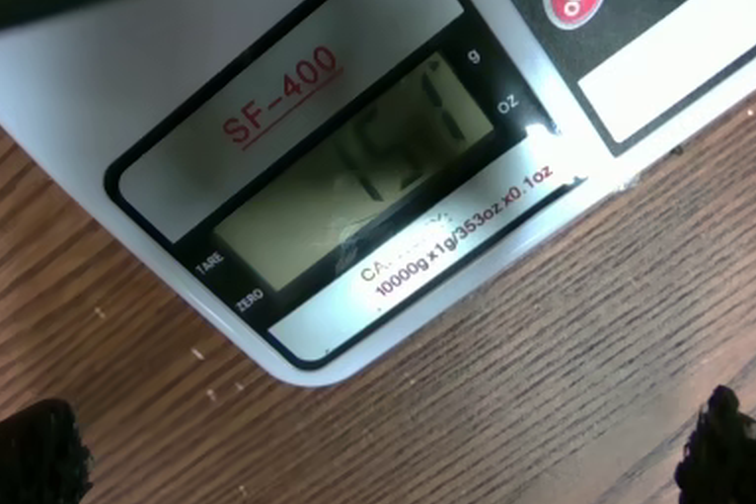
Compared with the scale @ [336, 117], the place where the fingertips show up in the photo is lower.
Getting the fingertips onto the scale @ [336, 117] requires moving 1 cm to the left, 4 cm up and 3 cm forward.
